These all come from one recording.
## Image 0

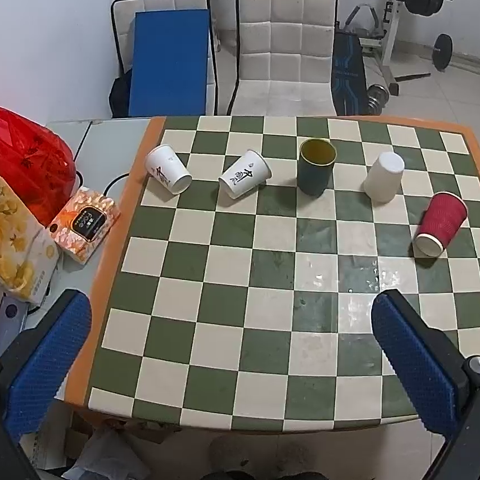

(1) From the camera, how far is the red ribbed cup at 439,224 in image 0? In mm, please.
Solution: roughly 579 mm
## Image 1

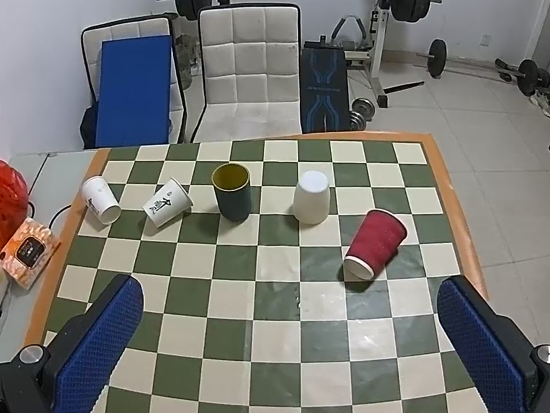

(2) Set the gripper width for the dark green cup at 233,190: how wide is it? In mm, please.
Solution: roughly 70 mm
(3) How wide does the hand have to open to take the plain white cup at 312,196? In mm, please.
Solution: roughly 71 mm
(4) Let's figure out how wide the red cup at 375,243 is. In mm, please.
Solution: roughly 81 mm
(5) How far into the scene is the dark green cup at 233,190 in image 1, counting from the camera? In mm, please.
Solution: roughly 649 mm
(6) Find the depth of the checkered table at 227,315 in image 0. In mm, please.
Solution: roughly 573 mm
